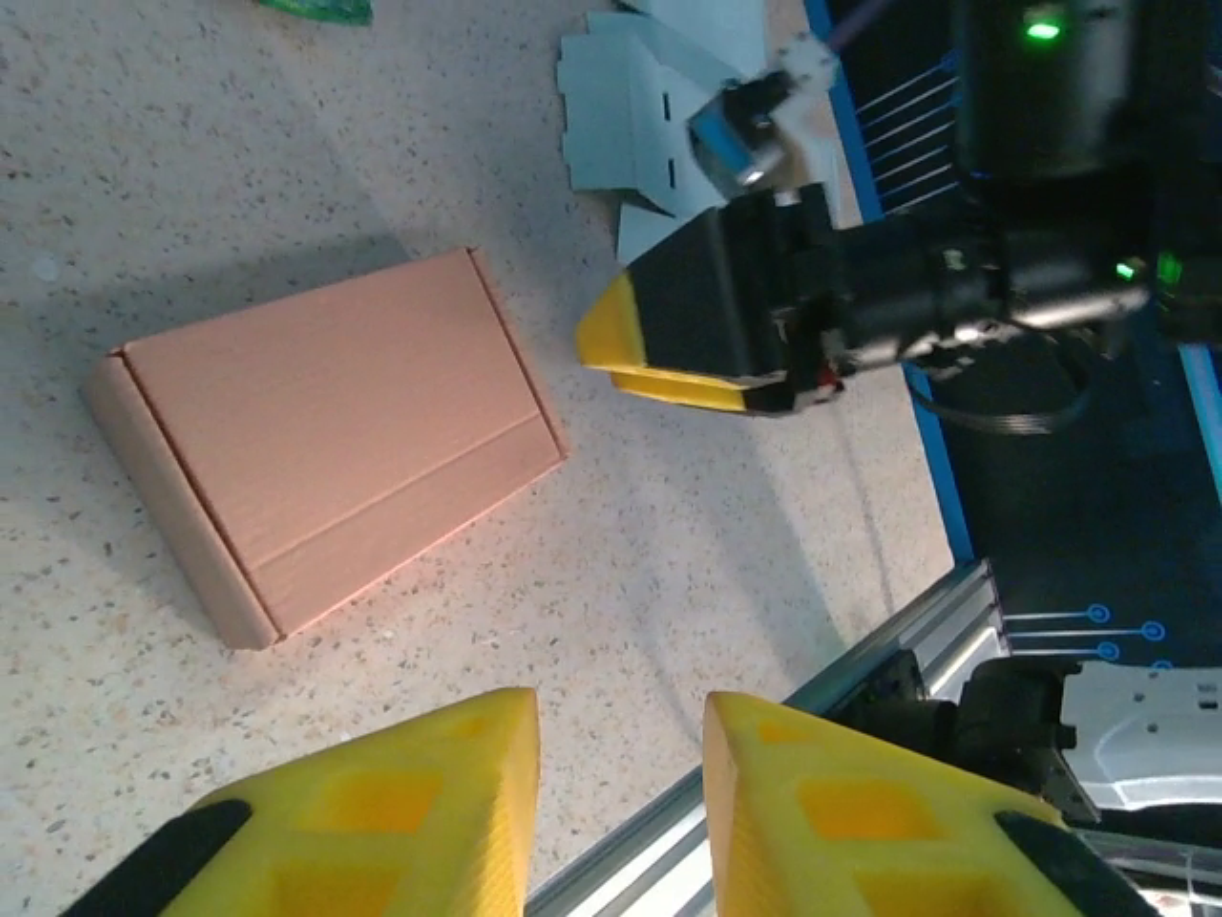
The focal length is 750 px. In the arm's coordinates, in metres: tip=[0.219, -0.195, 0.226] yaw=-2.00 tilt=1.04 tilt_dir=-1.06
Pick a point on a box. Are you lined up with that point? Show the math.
Box: pixel (308, 438)
Spot straight below the gripper: (156, 699)
Gap right in the picture ≈ 0.023 m
Gap up in the picture ≈ 0.085 m
Picture right, in the arm's axes = (cos(yaw), sin(yaw)) = (cos(-2.00), sin(-2.00)) = (-0.416, -0.909)
Picture up, in the arm's axes = (-sin(yaw), cos(yaw)) = (0.909, -0.416)
Move = gap right * picture right + gap up * picture up = 0.023 * (-0.416, -0.909) + 0.085 * (0.909, -0.416) = (0.068, -0.056) m
Goal = tip + move = (0.219, -0.195) + (0.068, -0.056) = (0.287, -0.251) m
Length of the move = sqrt(0.068^2 + (-0.056)^2) = 0.088 m
Lined up (within 0.02 m)? 0.088 >= 0.02, so no
